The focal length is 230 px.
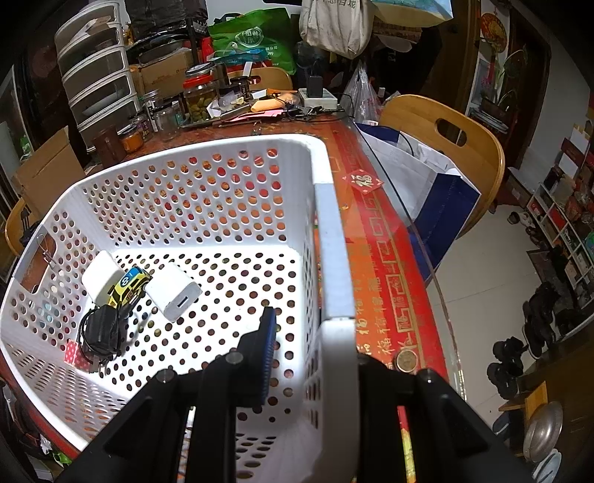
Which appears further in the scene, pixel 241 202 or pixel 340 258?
pixel 241 202

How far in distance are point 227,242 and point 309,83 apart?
0.57m

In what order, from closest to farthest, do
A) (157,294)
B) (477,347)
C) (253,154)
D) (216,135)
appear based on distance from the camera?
(253,154)
(157,294)
(216,135)
(477,347)

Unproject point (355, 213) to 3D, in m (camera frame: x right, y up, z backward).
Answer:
(0.077, 0.054, -0.283)

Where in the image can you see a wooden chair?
(446, 138)

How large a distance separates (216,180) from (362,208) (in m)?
0.20

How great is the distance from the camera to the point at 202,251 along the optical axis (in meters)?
0.20

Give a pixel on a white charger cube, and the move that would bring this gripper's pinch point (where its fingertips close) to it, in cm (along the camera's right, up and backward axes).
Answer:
(173, 296), offset (-10.2, 0.3, -3.9)

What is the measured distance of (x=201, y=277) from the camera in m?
0.20

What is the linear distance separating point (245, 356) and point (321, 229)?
0.185 ft

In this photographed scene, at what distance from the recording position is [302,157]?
0.439ft

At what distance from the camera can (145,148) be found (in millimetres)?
493

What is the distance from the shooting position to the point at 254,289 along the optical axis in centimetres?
19.9

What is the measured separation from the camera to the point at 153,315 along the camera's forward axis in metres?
0.18

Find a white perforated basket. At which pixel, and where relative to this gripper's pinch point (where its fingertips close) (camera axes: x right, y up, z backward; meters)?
(208, 186), offset (-0.064, 0.087, -0.023)

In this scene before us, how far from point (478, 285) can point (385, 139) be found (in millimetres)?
1121

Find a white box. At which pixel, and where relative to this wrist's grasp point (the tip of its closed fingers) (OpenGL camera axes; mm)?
(101, 277), offset (-191, 15, -35)

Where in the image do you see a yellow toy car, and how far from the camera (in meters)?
[128,288], 0.182 meters

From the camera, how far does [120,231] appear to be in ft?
0.60

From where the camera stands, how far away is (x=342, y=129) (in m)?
0.45

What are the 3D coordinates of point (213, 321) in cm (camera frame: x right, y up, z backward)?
(-6.9, -5.6, -18.0)

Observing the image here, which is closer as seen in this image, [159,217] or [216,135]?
[159,217]
